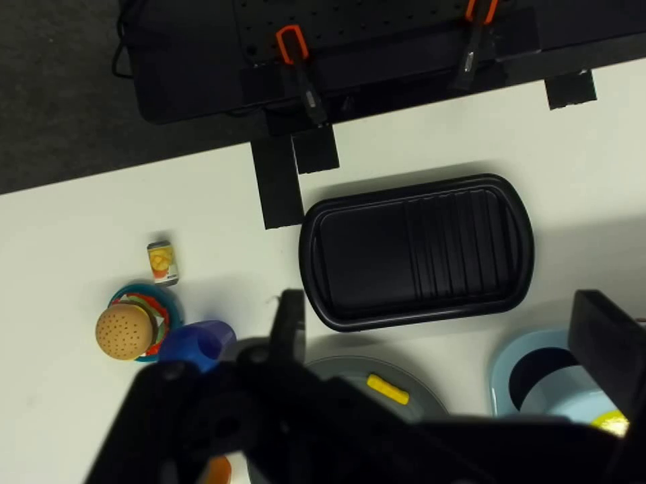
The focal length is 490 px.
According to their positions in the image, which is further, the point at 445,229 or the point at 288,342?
the point at 445,229

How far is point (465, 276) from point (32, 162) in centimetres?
146.3

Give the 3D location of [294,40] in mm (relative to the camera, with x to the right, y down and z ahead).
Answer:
(-32, -226, 554)

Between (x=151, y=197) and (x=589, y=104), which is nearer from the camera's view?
(x=589, y=104)

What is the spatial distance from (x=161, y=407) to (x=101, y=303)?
61.0 cm

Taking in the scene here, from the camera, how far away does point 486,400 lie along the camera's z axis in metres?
0.578

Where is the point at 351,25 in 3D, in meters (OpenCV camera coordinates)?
(0.032, -0.243, 0.554)

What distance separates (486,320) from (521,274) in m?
0.069

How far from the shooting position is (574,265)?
545 millimetres

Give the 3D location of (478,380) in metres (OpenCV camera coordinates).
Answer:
(0.183, 0.164, 0.577)

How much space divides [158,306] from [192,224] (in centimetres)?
11.0

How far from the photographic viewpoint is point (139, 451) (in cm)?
8.6

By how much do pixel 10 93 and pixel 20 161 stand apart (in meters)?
0.206

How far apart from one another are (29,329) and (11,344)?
0.114 feet

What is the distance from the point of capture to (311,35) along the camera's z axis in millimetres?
562

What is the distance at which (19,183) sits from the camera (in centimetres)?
155.4

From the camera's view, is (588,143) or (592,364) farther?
(588,143)

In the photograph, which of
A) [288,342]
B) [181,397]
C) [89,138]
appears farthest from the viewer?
[89,138]

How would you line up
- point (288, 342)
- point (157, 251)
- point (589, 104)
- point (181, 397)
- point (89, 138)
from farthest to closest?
point (89, 138)
point (157, 251)
point (589, 104)
point (288, 342)
point (181, 397)

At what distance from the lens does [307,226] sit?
0.576 metres

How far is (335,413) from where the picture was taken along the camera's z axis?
3.48 inches

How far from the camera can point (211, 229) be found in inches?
24.20

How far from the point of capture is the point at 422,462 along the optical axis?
0.074 metres
